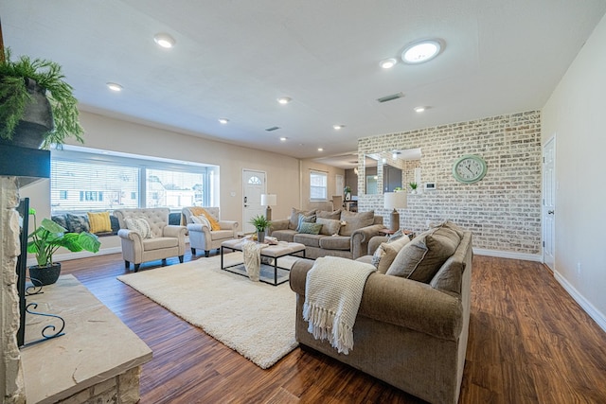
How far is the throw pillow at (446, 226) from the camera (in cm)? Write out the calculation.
Opposite edges: (429, 222), (462, 235)
Real size ≈ 30.8 cm
Apparent size = √((462 − 429)² + (235 − 222)²) = 35 px
Focal length ≈ 250 px
Distance = focal length × real size ÷ apparent size = 250 × 30.8 ÷ 35 = 220.0 cm
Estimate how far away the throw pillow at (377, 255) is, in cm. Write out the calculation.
Opposite edges: (383, 243), (372, 264)
Real size ≈ 16.9 cm
Apparent size = √((383 − 372)² + (264 − 243)²) = 24 px
Distance = focal length × real size ÷ apparent size = 250 × 16.9 ÷ 24 = 176.0 cm
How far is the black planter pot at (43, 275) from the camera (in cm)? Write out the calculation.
Opposite edges: (29, 275), (60, 271)
Real size ≈ 27.3 cm
Apparent size = √((60 − 29)² + (275 − 271)²) = 31 px
Distance = focal length × real size ÷ apparent size = 250 × 27.3 ÷ 31 = 220.2 cm
